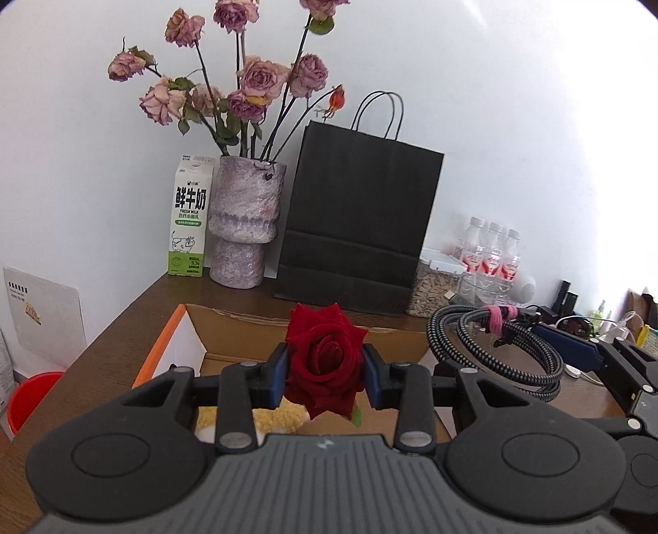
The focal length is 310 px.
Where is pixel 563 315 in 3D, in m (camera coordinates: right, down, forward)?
(0.702, 0.121, 0.709)

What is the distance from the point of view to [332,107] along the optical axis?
14.83 inches

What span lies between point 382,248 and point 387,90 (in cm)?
33.8

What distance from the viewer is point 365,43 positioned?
0.512m

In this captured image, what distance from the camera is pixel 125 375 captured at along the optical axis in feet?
0.917

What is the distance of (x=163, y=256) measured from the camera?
2.114 feet

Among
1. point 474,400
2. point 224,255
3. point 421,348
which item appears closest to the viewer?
point 474,400

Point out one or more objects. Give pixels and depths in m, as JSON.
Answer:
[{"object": "bench", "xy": [123, 329], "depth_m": 0.356}, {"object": "open cardboard box", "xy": [247, 329], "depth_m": 0.345}, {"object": "vase", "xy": [243, 222], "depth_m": 0.510}]

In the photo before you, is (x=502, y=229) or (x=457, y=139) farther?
(x=502, y=229)

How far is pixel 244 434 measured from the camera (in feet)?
0.202

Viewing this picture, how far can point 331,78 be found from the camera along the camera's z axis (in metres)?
0.538

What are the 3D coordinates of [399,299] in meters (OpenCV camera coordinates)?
(0.142, 0.048, 0.583)

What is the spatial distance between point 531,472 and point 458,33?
2.636 ft

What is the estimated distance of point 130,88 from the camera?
0.504 metres

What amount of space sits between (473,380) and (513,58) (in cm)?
83.3

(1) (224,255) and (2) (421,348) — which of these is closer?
(2) (421,348)

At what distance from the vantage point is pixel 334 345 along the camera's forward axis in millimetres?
137

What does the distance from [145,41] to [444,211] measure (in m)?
0.819
